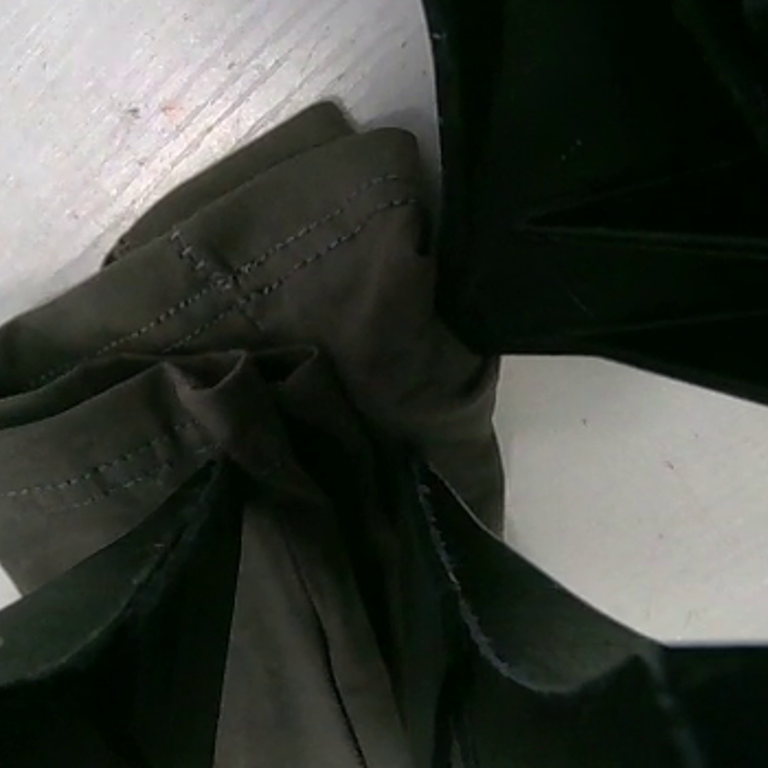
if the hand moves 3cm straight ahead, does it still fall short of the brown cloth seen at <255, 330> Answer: no
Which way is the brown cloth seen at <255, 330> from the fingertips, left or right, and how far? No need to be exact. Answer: left: 1cm
